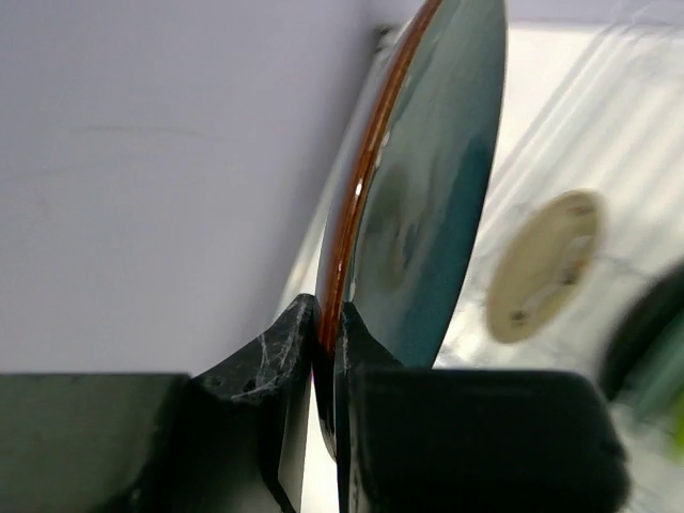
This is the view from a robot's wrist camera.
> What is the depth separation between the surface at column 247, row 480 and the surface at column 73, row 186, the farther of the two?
27.3cm
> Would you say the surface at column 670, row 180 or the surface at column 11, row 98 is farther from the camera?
the surface at column 670, row 180
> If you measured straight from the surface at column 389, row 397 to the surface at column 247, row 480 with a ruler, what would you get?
4.3cm
